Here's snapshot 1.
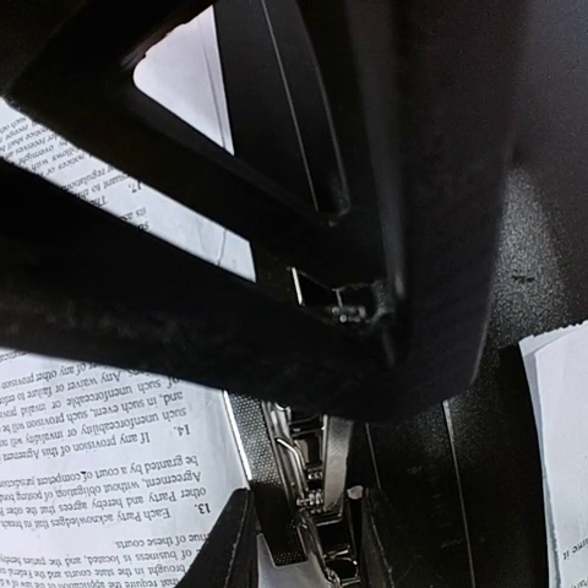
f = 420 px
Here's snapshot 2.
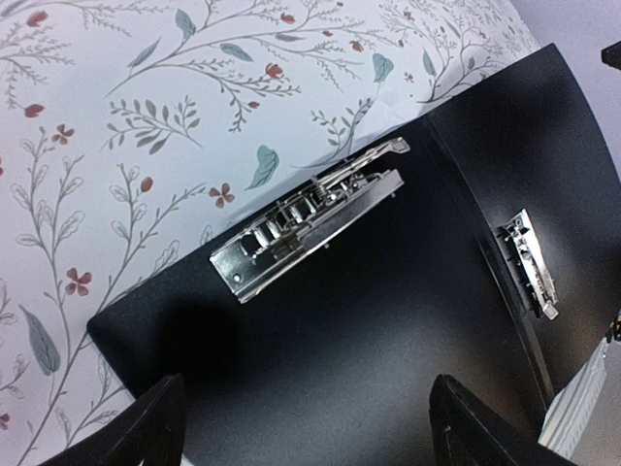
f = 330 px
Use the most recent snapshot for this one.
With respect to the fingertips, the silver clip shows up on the right side of the frame.
